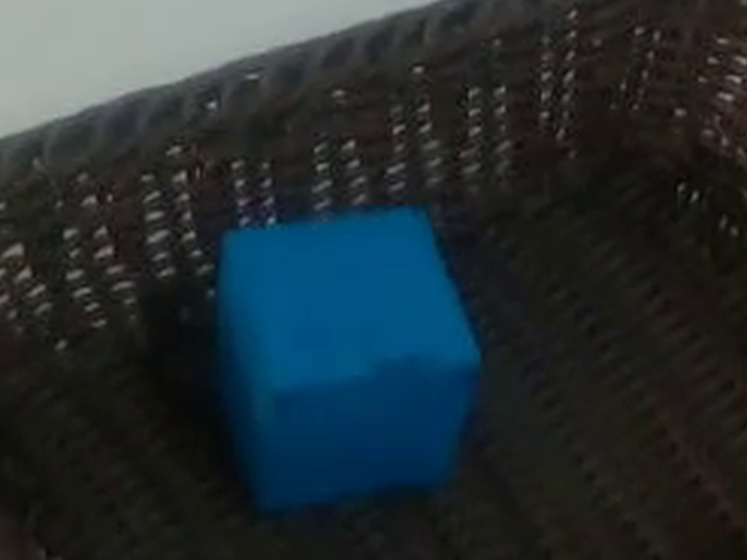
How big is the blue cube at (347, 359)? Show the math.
True span ≈ 6.9 cm
Endpoints: (323, 218), (371, 496)
Apparent span = sqrt((371 - 323)^2 + (496 - 218)^2) = 282 px
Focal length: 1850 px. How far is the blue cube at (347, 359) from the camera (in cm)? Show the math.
Depth = focal length * true span / apparent span = 1850 * 6.9 / 282 = 45.3 cm
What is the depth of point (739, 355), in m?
0.497
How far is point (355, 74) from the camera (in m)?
0.459
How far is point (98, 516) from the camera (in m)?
0.451
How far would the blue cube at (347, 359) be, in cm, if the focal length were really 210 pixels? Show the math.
Depth = focal length * true span / apparent span = 210 * 6.9 / 282 = 5.1 cm
